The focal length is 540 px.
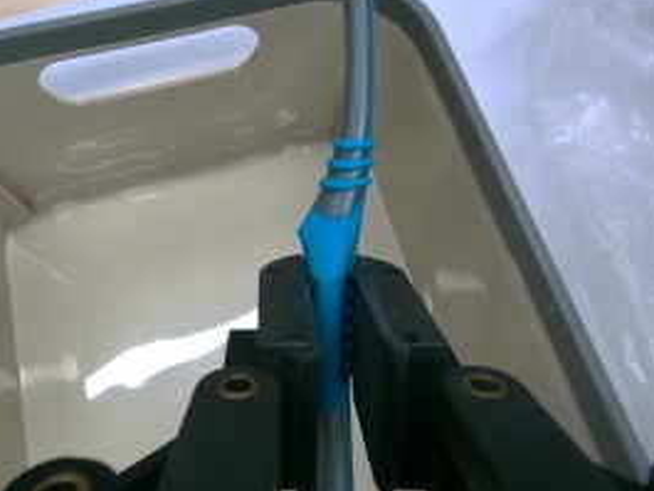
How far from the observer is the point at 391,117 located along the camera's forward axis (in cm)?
22.5

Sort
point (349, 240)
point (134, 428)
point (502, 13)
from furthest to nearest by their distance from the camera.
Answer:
point (502, 13) > point (134, 428) > point (349, 240)

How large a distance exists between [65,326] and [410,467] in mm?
199

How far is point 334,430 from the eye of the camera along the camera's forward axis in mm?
92

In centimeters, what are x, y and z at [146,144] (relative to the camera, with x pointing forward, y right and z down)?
(23.6, -8.1, -4.5)

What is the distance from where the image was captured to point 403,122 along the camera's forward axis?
216 millimetres

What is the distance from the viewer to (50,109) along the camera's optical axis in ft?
0.67

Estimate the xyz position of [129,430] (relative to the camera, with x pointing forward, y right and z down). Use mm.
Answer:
(211, -81, 76)

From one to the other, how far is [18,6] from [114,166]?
15.6 cm

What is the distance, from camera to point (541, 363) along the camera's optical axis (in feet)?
0.53

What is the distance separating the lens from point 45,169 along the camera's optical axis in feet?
0.74

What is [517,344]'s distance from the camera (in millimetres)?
174

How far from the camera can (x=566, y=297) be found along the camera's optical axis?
6.05 inches

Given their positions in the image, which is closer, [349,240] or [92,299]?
[349,240]

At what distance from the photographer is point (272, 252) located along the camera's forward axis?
0.794 feet

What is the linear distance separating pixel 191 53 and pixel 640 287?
0.753 feet

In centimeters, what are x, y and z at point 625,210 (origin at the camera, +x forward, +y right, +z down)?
(25.8, 13.7, -1.6)

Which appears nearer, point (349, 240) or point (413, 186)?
point (349, 240)

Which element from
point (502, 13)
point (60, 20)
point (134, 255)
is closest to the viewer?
point (60, 20)

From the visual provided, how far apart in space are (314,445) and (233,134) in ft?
0.64

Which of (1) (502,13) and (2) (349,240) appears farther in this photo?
(1) (502,13)

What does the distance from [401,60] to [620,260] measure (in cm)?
13.9

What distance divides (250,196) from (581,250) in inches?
6.08
